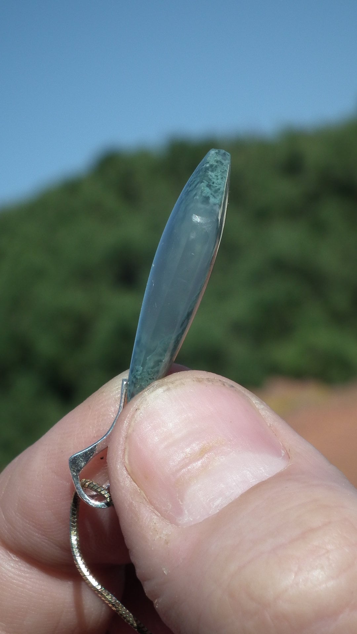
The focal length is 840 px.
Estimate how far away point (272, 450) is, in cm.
8.4
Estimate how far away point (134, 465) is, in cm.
8.2
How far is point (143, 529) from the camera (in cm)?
8.0
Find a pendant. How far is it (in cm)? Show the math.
Location: (171, 289)
Opposite edges: (87, 502), (227, 152)
Size in pixels = √((227 − 87)² + (502 − 152)²) = 377 px
Physical size ≈ 3.8 cm
Distance from the camera = focal length × physical size / size in pixels = 840 × 3.8 / 377 = 8.5 cm
